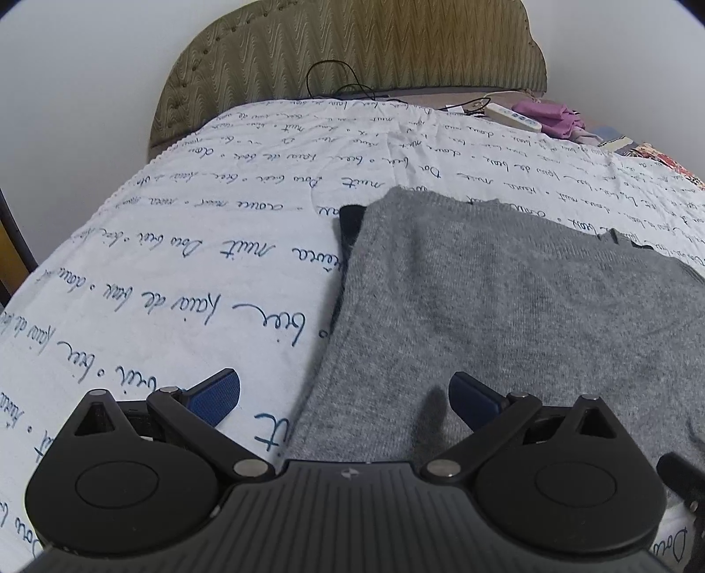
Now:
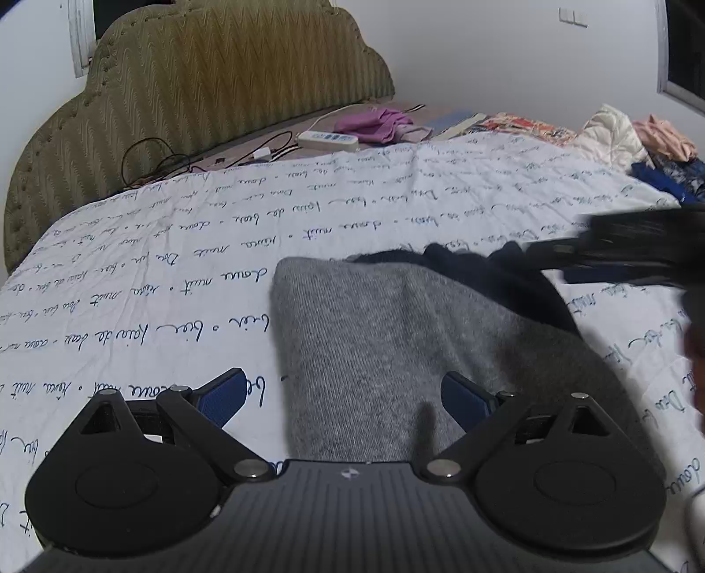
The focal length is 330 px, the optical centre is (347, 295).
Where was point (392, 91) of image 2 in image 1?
[545, 88]
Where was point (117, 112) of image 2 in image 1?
[311, 25]
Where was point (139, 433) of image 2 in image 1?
on the gripper
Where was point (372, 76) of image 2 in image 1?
[532, 68]
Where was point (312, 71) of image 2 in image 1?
[486, 47]
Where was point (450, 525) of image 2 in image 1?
on the gripper
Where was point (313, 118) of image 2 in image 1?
[480, 91]
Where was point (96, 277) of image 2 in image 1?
[336, 163]
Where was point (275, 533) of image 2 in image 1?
on the gripper
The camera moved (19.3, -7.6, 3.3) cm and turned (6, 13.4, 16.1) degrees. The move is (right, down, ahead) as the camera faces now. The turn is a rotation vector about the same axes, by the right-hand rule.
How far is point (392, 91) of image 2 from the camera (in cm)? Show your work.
In image 1: (545, 88)
Lens distortion: too large to triangulate
Depth by eye ≈ 183.8 cm
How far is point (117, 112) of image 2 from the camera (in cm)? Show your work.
In image 1: (311, 25)
Lens distortion: too large to triangulate
Depth by eye ≈ 63.2 cm
